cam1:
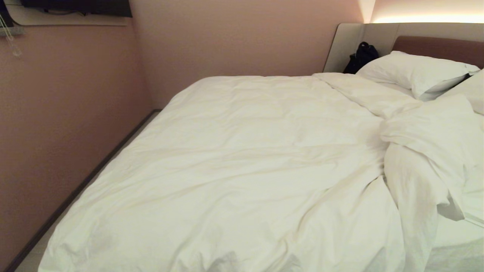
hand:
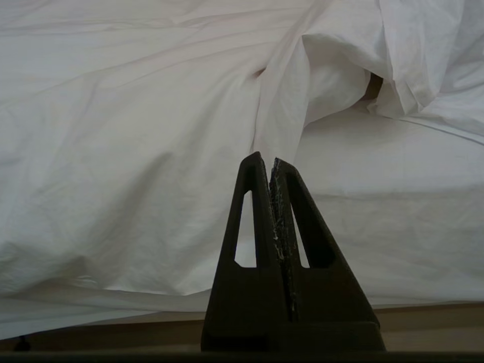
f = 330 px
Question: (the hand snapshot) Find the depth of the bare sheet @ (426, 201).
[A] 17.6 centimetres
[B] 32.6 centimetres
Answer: [B] 32.6 centimetres

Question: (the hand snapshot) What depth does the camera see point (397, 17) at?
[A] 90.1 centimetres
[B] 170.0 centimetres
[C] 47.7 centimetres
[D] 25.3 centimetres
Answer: [D] 25.3 centimetres

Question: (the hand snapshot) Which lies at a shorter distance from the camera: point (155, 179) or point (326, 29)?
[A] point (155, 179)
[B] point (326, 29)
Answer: [B] point (326, 29)

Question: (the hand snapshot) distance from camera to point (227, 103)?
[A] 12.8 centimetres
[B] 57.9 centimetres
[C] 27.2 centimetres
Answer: [C] 27.2 centimetres

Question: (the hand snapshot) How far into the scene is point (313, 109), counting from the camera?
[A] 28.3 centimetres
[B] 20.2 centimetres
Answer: [A] 28.3 centimetres

